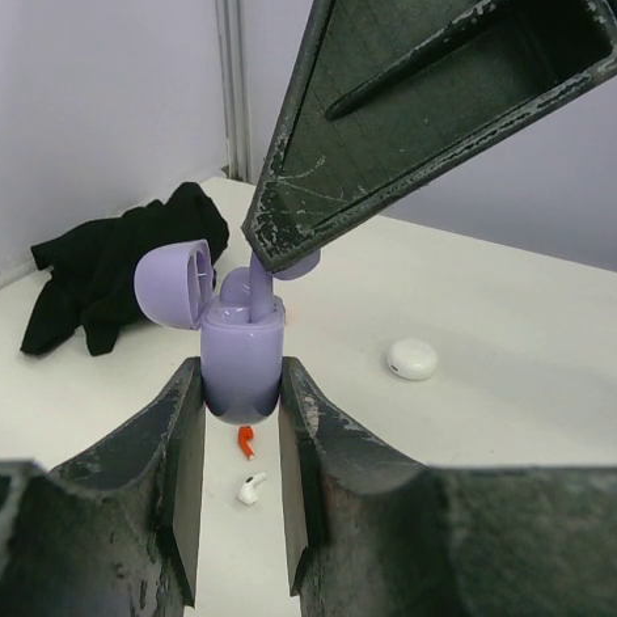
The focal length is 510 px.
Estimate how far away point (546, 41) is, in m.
0.098
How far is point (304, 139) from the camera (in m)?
0.110
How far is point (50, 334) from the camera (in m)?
0.558
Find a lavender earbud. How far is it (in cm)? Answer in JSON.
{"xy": [245, 290], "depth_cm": 12.6}
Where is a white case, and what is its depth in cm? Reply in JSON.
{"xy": [411, 359], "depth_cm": 49.4}
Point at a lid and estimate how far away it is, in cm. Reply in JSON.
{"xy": [176, 283], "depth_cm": 12.0}
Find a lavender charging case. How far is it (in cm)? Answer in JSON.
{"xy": [243, 349], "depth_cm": 11.7}
